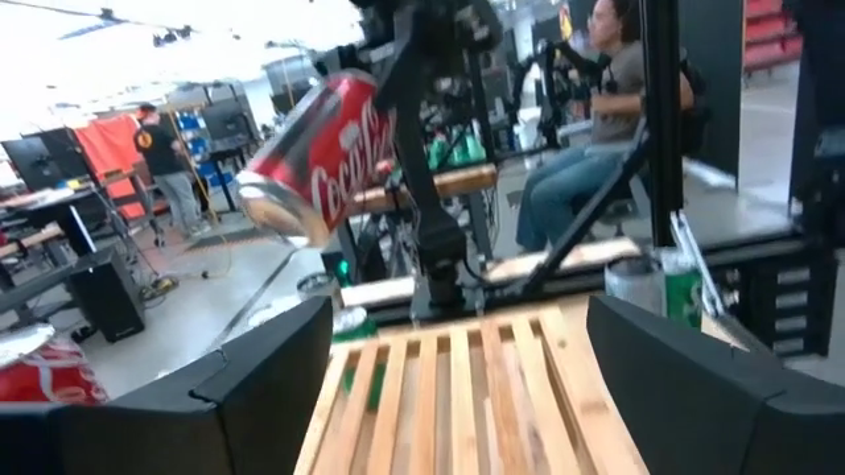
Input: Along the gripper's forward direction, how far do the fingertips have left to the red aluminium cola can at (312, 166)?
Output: 15.5 cm.
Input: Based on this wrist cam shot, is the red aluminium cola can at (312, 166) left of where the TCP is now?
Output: yep
